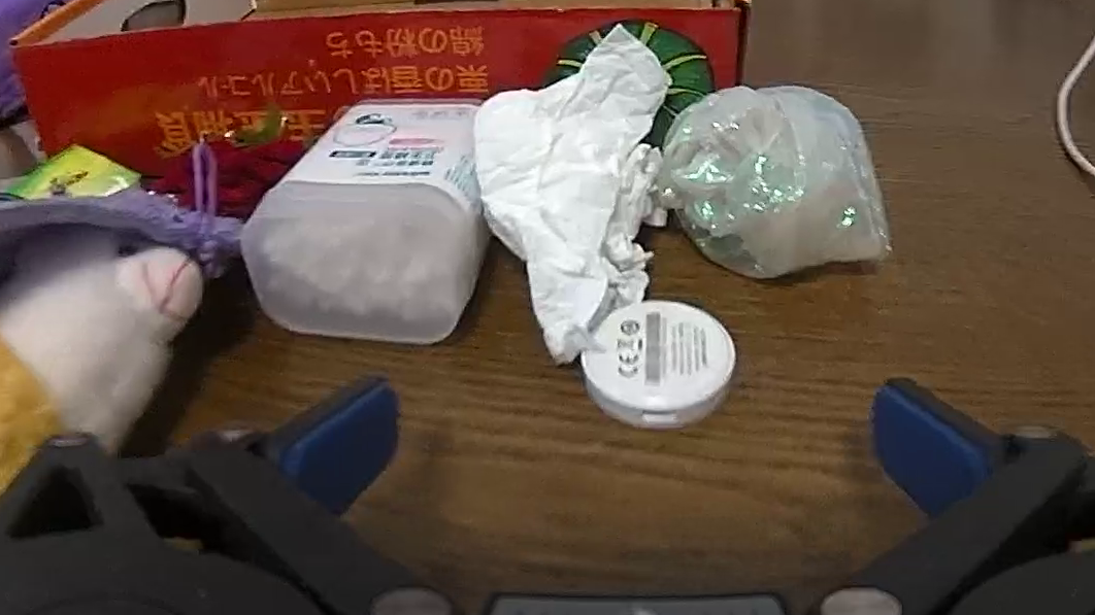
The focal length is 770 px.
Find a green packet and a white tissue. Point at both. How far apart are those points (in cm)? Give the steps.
Green packet: pixel (77, 170), depth ≈ 26.3 cm
White tissue: pixel (564, 165), depth ≈ 21.6 cm
Gap in the image plane ≈ 21.8 cm
Depth gap = 26.3 - 21.6 = 4.7 cm
Distance = √(gap in the image plane² + depth gap²) = √(21.8² + 4.7²) = 22.3 cm
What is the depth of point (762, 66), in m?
0.387
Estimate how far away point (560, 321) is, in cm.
20.1
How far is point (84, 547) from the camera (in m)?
0.054
